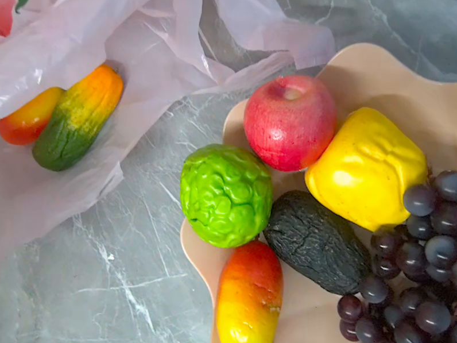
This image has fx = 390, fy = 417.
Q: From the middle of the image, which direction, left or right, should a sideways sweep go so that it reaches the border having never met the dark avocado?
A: left
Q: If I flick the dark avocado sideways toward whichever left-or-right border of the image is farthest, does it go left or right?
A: left
